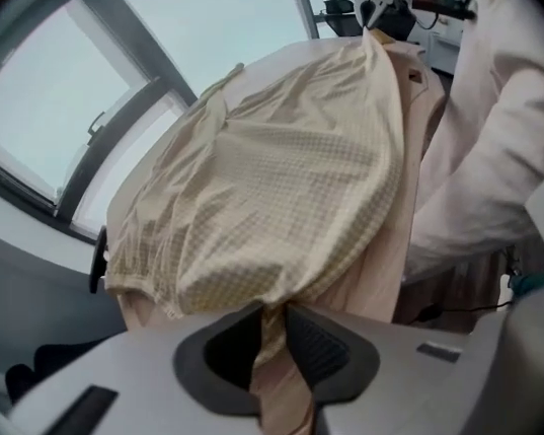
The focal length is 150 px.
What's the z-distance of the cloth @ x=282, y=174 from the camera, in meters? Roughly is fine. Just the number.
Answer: 0.15
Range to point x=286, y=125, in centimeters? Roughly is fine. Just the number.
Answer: 19
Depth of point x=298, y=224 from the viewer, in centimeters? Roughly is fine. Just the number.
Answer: 13
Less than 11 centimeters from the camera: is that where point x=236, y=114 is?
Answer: no
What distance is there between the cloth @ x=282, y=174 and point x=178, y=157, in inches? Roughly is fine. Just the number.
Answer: 9
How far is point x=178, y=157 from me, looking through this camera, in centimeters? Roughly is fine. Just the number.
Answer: 26
